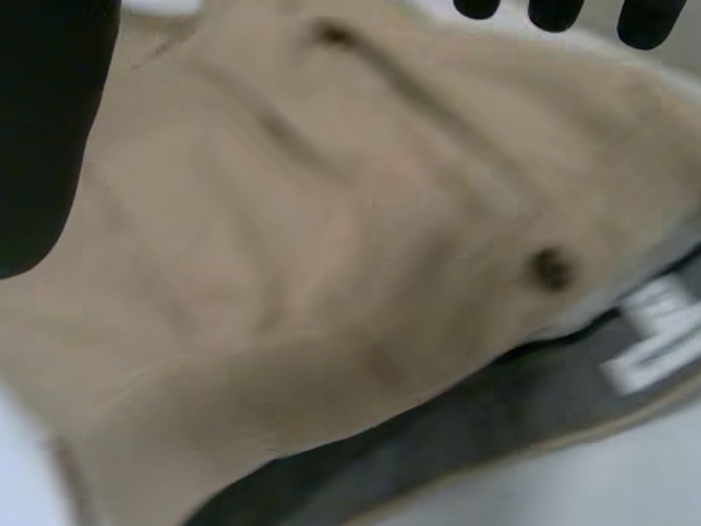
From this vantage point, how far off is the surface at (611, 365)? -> 27.6 cm
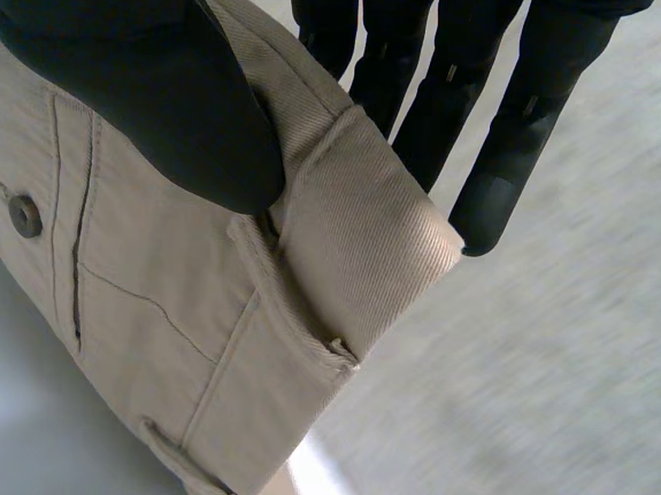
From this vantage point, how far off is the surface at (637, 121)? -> 50.7 cm
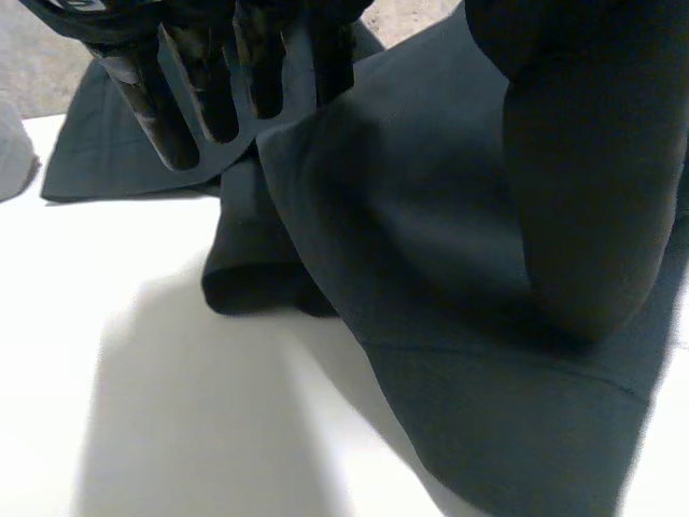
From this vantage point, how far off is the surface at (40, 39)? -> 55.1 cm
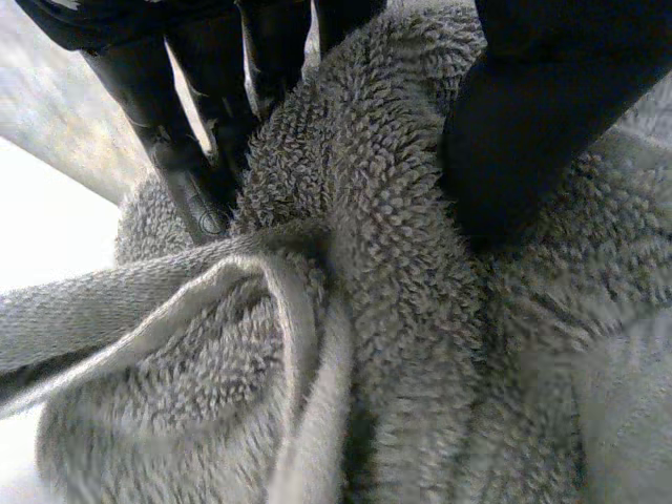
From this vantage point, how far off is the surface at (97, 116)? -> 43.3 cm
